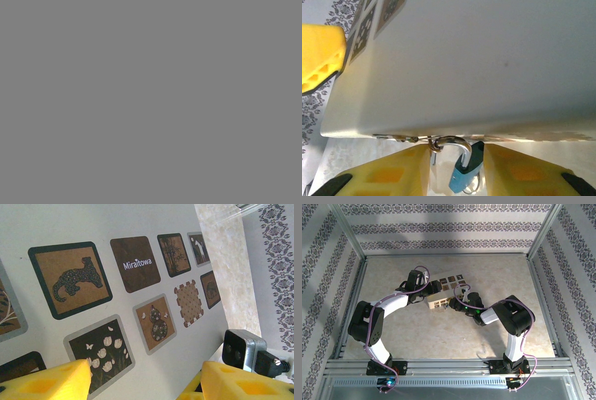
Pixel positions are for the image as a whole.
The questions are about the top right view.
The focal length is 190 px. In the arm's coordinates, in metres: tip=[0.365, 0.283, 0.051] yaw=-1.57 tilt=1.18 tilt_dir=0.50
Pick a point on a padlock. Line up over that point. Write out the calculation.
Padlock: at (465, 172)
Going straight down, the gripper lands at: (456, 153)
Error right in the image ≈ -0.006 m, ignoring height (the point only appears right of the landing spot because of the viewpoint)
Error up in the image ≈ -0.008 m
Image right, in the arm's axes = (cos(yaw), sin(yaw)) = (cos(-1.57), sin(-1.57)) = (0.001, -1.000)
Image up, in the arm's axes = (-sin(yaw), cos(yaw)) = (1.000, 0.001)
Move = error right * image right + error up * image up = -0.006 * (0.001, -1.000) + (-0.008) * (1.000, 0.001) = (-0.008, 0.006) m
New position = tip + move = (0.365, 0.283) + (-0.008, 0.006) = (0.357, 0.289) m
Length of the move = sqrt((-0.008)^2 + 0.006^2) = 0.010 m
Lined up already (within 0.02 m)? 0.010 < 0.02, so yes
